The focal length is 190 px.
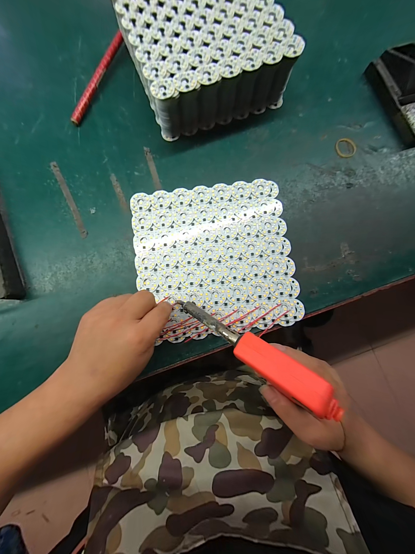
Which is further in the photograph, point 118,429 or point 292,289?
point 118,429

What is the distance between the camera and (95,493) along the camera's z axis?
20.1cm

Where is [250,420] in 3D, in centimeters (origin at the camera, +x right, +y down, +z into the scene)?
(5.4, 17.8, 24.0)

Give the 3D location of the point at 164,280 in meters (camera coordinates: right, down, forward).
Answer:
(-0.060, 0.004, 0.274)

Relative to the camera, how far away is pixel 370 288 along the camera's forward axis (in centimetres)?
28.0

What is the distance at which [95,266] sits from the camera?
284 millimetres

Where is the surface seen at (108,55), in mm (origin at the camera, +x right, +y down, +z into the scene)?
(-169, -375, 329)

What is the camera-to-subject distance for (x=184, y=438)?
0.782 ft

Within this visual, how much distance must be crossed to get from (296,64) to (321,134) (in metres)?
0.146

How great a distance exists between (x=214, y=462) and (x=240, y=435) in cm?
3.9

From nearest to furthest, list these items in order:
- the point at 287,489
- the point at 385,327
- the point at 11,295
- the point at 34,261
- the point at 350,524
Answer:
the point at 350,524 < the point at 287,489 < the point at 11,295 < the point at 34,261 < the point at 385,327

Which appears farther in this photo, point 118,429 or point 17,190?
point 118,429

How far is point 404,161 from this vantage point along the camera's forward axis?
1.033 feet

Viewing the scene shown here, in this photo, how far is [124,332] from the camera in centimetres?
18.4

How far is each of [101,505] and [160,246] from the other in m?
0.285

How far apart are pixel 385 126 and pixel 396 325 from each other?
3.852 ft

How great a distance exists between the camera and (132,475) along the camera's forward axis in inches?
8.67

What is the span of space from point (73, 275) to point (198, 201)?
0.213 m

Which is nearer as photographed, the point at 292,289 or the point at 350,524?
the point at 350,524

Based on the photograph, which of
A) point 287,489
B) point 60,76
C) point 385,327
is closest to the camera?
point 287,489

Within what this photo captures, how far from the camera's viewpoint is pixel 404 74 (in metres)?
0.304

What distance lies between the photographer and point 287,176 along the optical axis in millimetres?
310

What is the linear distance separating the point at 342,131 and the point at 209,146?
223mm
